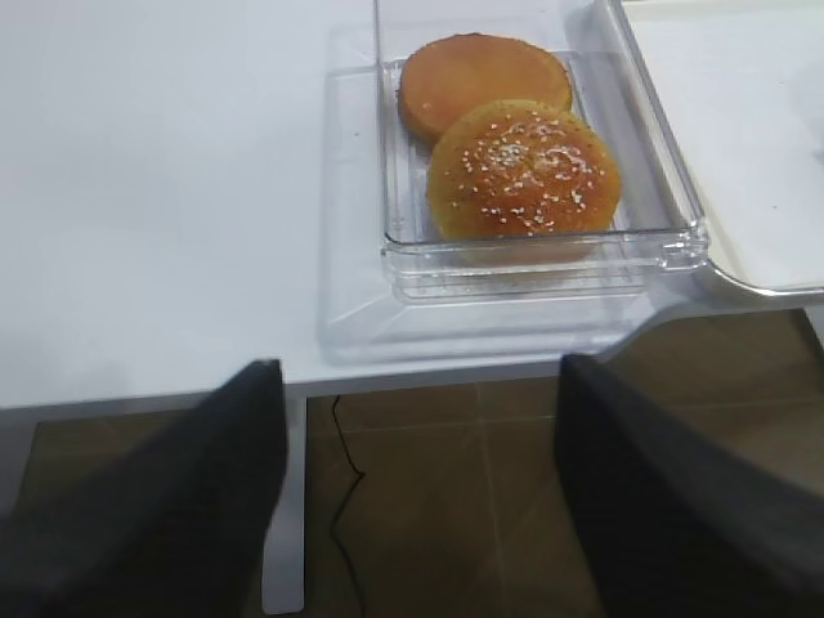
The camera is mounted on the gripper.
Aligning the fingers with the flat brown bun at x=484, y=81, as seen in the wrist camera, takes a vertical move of 4.4 centimetres up.
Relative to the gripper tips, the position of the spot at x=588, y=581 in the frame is lower.
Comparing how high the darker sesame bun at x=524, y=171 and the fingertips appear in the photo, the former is higher.
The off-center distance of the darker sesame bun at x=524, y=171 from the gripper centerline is 4.9 centimetres right.
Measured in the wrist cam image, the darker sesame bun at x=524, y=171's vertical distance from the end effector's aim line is 1.4 centimetres up.
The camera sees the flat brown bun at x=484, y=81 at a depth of 35.0 centimetres.
